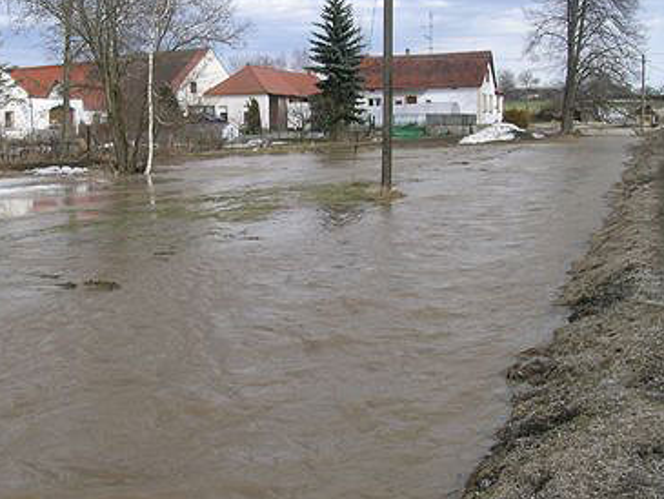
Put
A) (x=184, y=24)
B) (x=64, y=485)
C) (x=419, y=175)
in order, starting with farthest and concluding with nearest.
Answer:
1. (x=184, y=24)
2. (x=419, y=175)
3. (x=64, y=485)

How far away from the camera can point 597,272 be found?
10393 mm

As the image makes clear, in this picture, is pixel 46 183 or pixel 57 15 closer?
pixel 46 183

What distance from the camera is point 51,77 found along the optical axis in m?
72.7

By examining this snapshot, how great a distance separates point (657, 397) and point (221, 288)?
6.44 metres

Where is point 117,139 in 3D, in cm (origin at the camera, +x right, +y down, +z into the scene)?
(-879, -452, 3379)

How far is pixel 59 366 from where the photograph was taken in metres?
7.49

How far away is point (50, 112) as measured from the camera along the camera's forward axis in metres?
66.2

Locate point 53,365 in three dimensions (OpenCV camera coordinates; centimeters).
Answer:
(-258, 107, 754)

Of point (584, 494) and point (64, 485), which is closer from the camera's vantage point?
point (584, 494)

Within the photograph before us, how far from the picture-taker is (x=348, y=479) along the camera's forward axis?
5.16 meters

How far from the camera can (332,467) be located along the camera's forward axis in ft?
17.5

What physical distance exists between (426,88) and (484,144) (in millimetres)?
24568

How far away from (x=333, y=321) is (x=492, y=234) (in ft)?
22.5

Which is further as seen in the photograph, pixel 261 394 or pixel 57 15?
pixel 57 15

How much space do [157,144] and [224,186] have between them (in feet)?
69.6

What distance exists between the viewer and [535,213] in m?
17.8

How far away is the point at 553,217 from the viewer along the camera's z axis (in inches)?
675

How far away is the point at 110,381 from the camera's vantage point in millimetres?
7089

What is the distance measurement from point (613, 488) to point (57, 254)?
11374 millimetres

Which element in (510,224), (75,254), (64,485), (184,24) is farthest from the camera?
(184,24)

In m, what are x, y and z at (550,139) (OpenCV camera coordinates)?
(13.92, -7.06, 56.00)

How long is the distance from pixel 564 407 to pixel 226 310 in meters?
4.80
